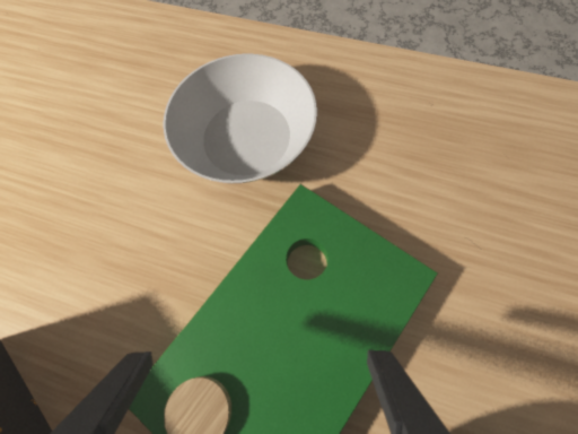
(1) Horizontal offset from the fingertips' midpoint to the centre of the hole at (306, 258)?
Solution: 1.9 inches.
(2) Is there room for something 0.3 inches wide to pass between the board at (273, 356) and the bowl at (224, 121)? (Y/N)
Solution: Y.
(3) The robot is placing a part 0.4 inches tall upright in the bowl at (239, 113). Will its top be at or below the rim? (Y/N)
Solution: Y.
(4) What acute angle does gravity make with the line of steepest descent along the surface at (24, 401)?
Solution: 0°.
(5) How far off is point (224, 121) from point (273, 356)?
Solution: 5.8 inches.
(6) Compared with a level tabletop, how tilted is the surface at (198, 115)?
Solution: 52°.
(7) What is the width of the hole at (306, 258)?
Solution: 0.9 inches.
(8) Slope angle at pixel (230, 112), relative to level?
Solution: 1°.
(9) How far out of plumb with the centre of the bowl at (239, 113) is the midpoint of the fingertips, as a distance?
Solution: 5.1 inches.
